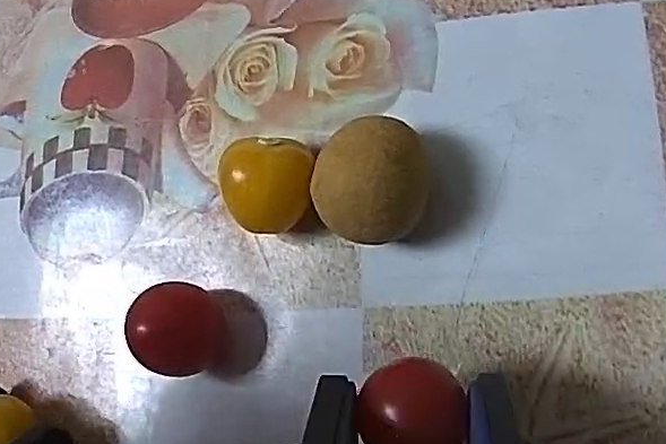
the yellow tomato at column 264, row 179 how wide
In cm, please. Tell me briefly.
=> Approximately 1.9 cm.
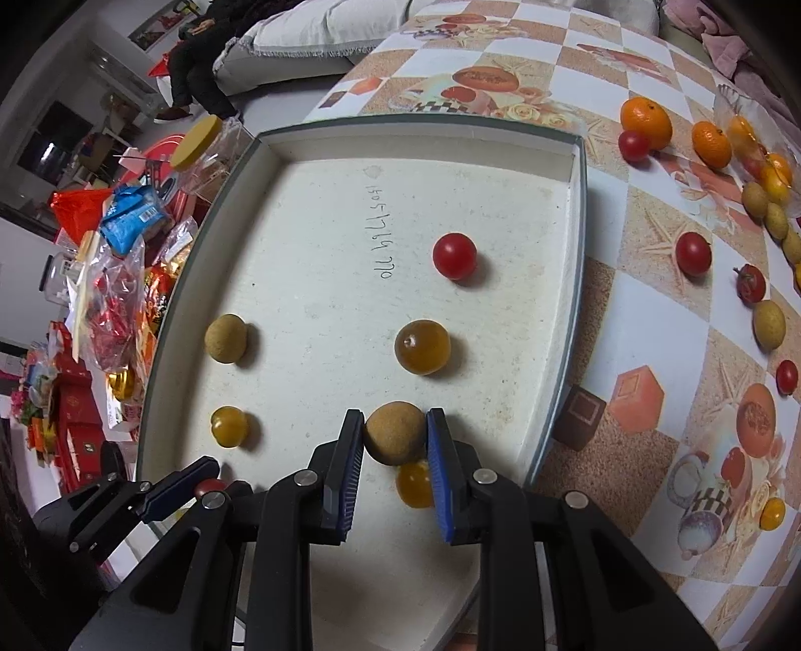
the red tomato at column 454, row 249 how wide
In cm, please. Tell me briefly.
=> Approximately 1.9 cm.
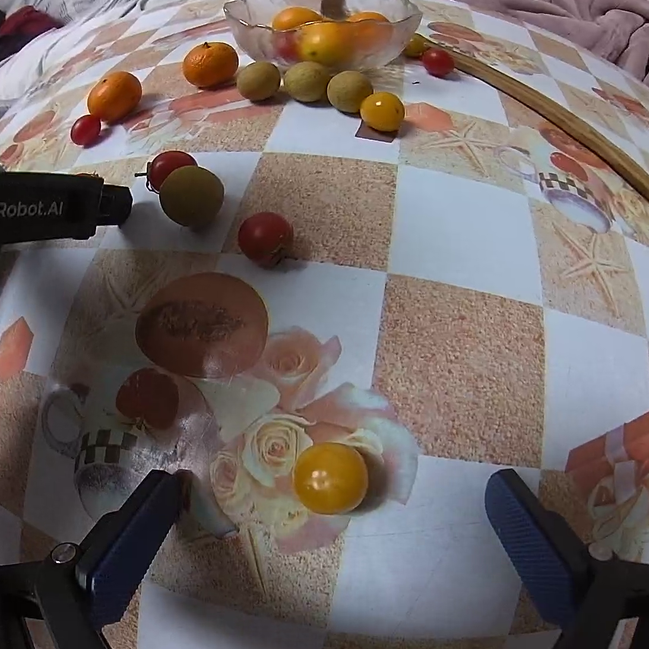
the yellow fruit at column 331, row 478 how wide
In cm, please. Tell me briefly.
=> Approximately 2.0 cm.
